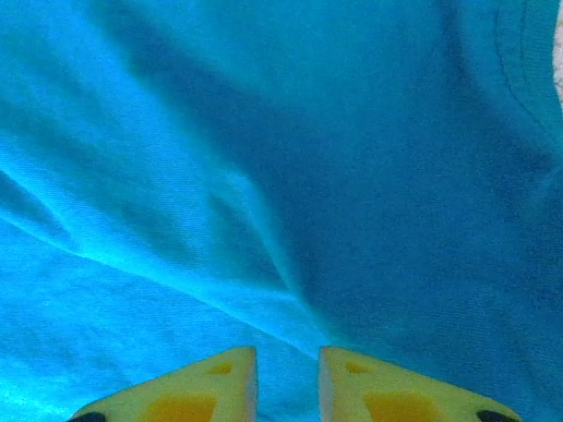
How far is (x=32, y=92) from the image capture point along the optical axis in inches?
5.84

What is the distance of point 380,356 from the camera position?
0.127 m

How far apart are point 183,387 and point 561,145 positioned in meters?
0.107

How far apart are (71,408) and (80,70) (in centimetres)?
13.0

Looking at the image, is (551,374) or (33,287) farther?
(33,287)

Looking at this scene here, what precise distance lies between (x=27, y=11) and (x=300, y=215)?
121 millimetres

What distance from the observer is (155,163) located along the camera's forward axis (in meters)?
0.129

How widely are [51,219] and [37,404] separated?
0.089 metres

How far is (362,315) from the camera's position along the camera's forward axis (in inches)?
5.02

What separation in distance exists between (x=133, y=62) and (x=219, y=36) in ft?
0.100

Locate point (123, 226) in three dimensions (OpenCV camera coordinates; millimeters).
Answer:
(-47, 5, 126)

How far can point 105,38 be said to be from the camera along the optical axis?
0.466 feet

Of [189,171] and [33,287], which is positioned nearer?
[189,171]

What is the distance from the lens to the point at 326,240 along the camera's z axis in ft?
0.427

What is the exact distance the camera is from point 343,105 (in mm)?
125

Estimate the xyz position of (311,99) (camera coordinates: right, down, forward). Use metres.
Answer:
(0.009, -0.033, 0.127)

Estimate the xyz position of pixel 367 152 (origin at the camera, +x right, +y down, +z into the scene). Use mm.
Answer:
(25, -17, 125)

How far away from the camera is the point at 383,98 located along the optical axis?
12.2 cm

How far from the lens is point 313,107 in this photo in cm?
12.7

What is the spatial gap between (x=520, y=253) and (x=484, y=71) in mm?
50
